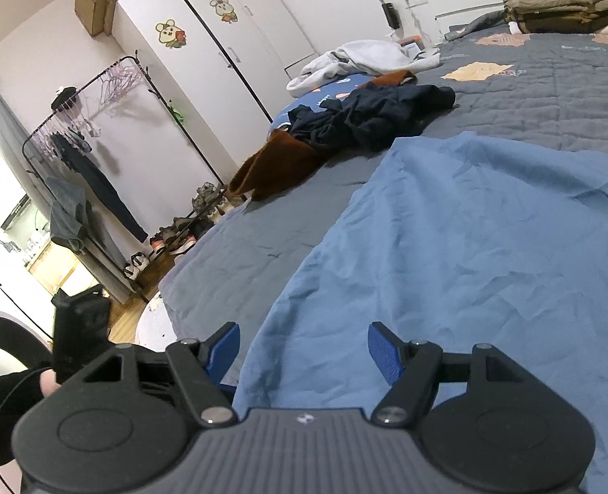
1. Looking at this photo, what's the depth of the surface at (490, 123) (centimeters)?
Approx. 39.9 centimeters.
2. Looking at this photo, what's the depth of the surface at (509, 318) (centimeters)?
Approx. 17.4 centimeters.
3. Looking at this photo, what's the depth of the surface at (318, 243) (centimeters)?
Approx. 40.3 centimeters.
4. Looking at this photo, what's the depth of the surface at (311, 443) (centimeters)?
Approx. 4.8 centimeters.
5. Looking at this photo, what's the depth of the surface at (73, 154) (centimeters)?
Approx. 136.5 centimeters.
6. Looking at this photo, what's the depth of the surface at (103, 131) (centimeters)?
Approx. 168.4 centimeters.
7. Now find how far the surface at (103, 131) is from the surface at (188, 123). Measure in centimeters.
Approx. 65.6 centimeters.
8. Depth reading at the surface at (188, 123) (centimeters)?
Approx. 186.4 centimeters.
